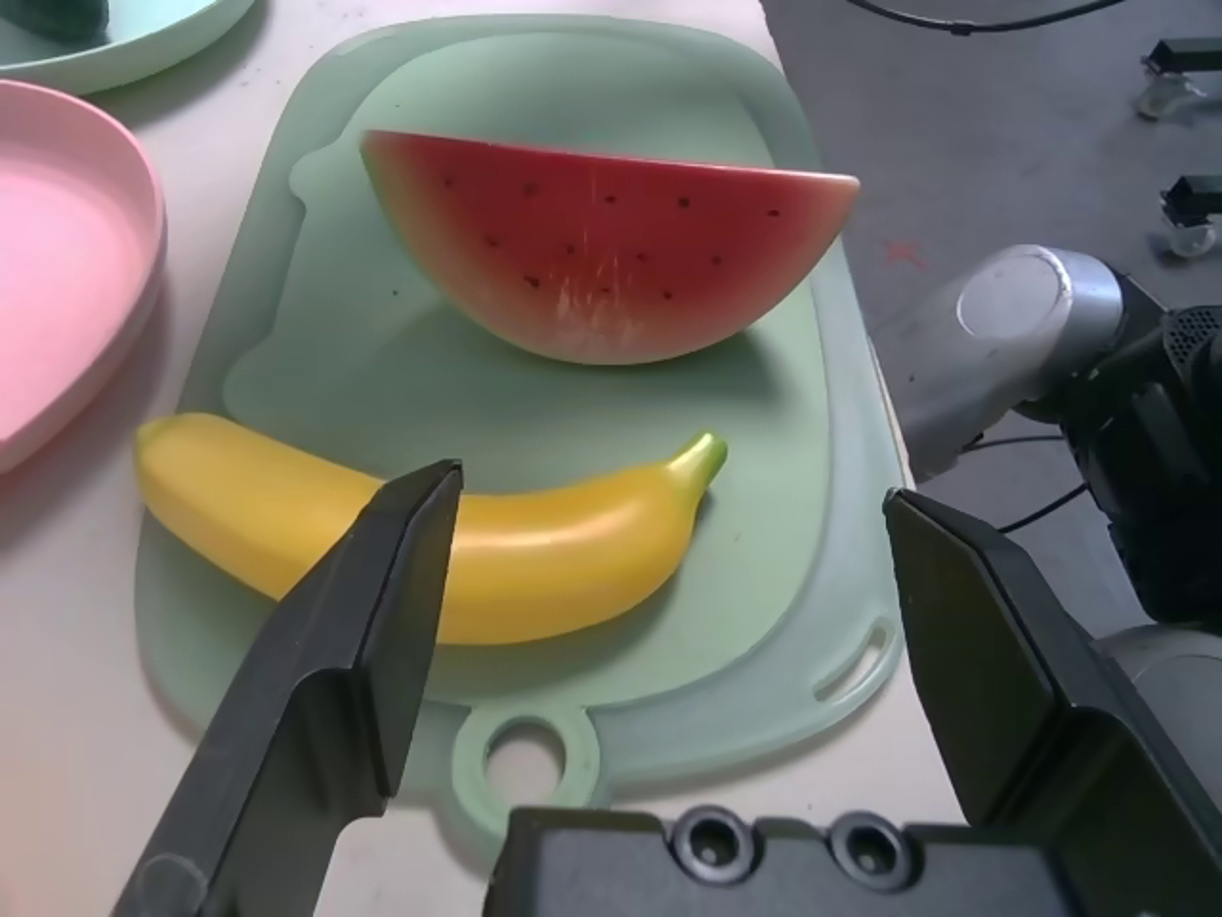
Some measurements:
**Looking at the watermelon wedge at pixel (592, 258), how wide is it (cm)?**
6

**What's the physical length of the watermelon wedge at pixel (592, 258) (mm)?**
112

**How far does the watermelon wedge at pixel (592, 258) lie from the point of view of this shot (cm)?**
21

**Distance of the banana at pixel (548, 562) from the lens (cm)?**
17

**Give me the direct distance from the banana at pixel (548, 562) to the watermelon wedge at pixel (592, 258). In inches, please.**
3

